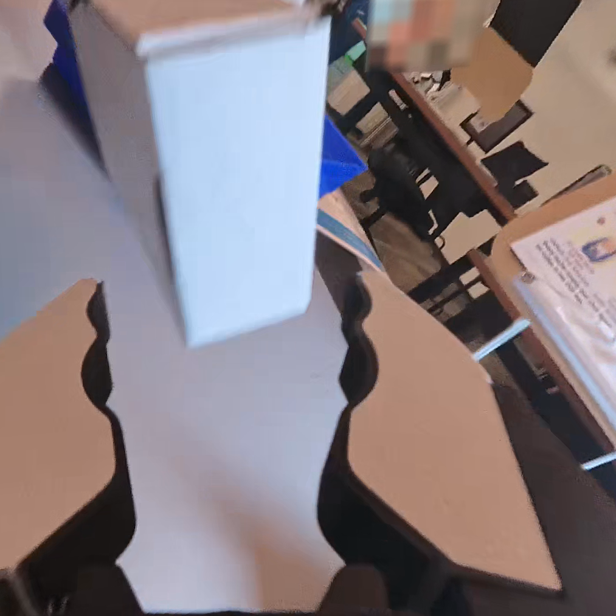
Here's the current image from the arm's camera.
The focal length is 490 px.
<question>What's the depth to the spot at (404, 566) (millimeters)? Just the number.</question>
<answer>69</answer>
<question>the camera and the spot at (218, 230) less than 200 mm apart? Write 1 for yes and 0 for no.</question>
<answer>1</answer>
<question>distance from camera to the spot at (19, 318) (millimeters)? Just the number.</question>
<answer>231</answer>
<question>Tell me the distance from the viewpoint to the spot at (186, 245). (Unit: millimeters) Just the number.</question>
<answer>152</answer>
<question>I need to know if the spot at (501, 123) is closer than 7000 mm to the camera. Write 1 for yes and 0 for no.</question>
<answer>1</answer>
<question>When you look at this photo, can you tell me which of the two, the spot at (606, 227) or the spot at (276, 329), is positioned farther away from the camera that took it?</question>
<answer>spot at (606, 227)</answer>
